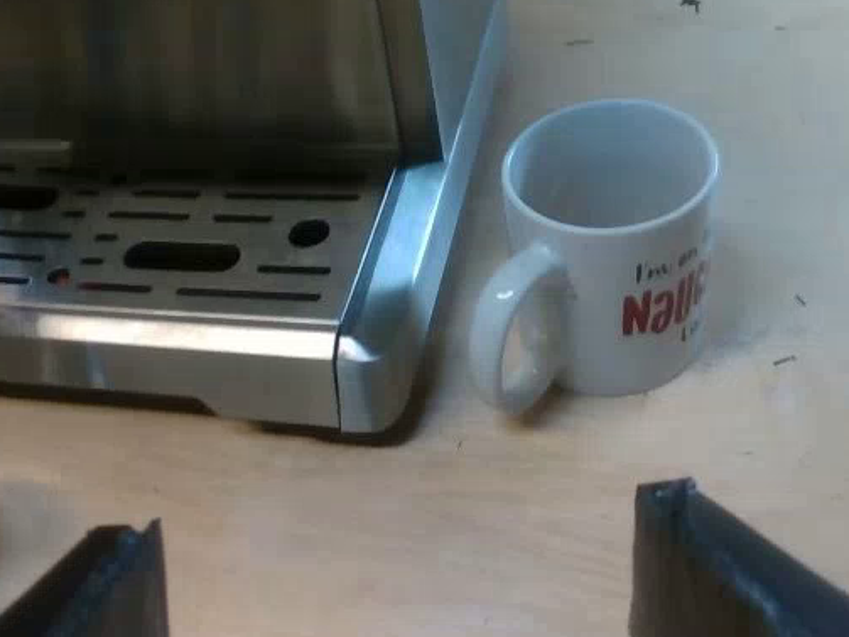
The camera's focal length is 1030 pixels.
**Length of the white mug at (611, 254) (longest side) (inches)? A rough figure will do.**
5

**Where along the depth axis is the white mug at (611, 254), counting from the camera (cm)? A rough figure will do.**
38

